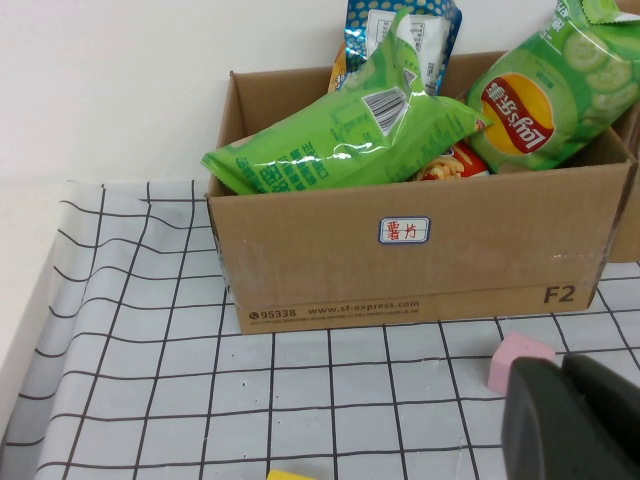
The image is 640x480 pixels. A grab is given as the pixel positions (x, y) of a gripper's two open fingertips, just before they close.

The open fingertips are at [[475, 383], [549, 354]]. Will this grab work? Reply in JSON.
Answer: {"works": true}

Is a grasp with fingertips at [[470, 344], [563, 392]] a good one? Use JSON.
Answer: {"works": false, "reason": "blocked"}

